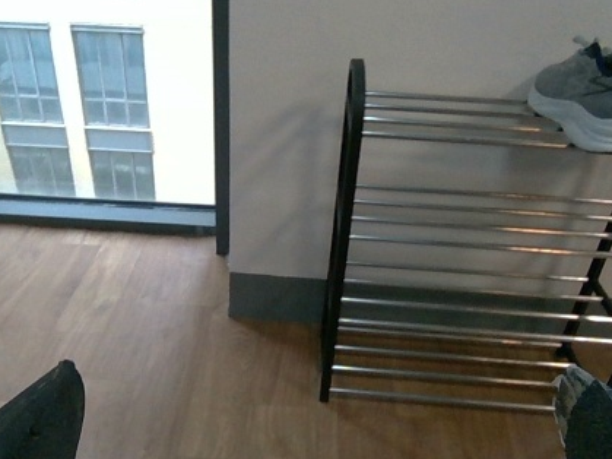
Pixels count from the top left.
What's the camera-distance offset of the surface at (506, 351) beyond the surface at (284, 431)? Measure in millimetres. 202 millimeters
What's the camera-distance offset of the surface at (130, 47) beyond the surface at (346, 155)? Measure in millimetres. 600 millimeters
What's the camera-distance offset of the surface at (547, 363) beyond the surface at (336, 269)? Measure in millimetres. 201 millimeters
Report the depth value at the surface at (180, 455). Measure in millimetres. 874 millimeters
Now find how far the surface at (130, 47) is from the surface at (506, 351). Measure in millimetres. 1077 millimeters
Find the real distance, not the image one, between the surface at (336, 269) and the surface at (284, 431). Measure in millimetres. 281 millimeters
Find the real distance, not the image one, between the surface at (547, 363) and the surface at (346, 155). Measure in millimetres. 586 millimeters
